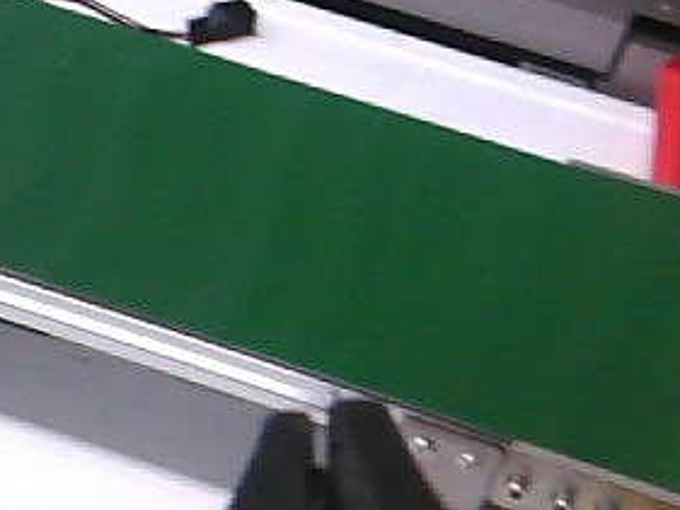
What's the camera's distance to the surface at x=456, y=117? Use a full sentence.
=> The z-distance from the camera to the surface at x=456, y=117 is 0.610 m.
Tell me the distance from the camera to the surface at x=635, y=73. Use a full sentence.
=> Relative to the camera, the surface at x=635, y=73 sits at a depth of 0.650 m.
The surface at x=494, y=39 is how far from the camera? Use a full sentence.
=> The z-distance from the camera to the surface at x=494, y=39 is 0.663 m.
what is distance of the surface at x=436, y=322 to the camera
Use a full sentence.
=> Relative to the camera, the surface at x=436, y=322 sits at a depth of 0.406 m.
